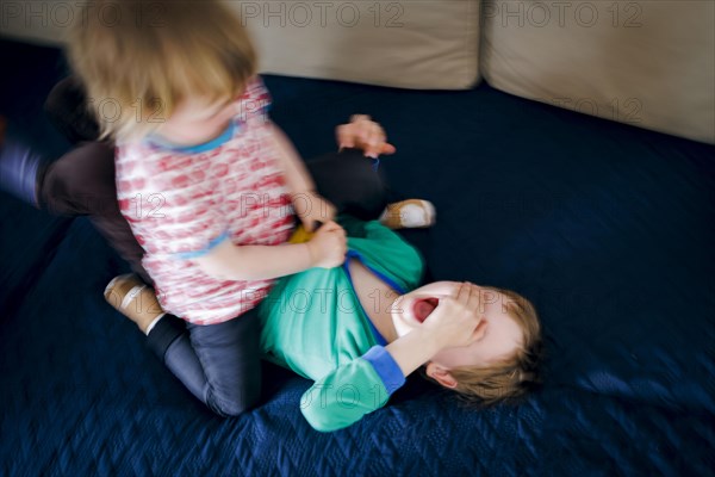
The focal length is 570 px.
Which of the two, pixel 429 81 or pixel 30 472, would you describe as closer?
pixel 30 472

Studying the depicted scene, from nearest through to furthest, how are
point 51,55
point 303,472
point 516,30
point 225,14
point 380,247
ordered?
point 225,14 → point 303,472 → point 380,247 → point 516,30 → point 51,55

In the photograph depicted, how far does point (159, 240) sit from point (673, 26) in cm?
96

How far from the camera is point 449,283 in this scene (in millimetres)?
922

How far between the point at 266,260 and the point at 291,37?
0.66 m

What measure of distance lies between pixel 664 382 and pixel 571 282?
0.70 feet

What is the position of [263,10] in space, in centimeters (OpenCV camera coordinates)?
(-20, -50, 124)

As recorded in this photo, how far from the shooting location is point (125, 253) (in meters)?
0.93

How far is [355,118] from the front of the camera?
43.3 inches

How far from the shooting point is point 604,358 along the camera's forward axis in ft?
3.04

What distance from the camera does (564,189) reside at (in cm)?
113

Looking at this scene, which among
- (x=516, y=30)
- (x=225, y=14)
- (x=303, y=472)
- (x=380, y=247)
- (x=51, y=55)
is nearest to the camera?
(x=225, y=14)

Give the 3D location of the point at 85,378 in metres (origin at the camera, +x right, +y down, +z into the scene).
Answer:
(-0.44, 0.23, 0.93)

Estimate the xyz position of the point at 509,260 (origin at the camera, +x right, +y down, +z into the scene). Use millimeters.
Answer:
(279, 40, 1044)

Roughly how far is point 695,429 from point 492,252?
418 millimetres

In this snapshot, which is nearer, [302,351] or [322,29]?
[302,351]

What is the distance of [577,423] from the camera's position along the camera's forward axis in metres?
0.86

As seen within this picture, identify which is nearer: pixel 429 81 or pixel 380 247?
pixel 380 247

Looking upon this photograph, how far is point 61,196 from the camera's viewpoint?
0.81m

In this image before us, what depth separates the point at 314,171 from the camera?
1046 millimetres

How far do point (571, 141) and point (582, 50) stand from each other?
0.60 ft

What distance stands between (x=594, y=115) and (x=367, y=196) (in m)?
0.55

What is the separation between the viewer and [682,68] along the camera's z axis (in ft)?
3.49
